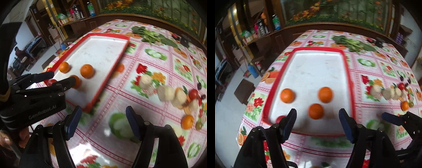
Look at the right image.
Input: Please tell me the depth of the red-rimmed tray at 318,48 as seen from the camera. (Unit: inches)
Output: It's 11.4 in away.
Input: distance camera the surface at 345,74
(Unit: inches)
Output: The surface at 345,74 sits about 9.0 in away.
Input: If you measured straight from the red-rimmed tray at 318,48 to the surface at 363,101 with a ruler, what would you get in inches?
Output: About 9.8 in apart.
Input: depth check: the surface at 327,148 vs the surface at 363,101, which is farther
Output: The surface at 363,101 is deeper.
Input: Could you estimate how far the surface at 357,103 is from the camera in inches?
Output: The surface at 357,103 sits about 7.1 in away.
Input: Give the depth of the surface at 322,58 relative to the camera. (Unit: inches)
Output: I'd say 11.2 in.
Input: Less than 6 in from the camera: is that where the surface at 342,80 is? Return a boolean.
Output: false
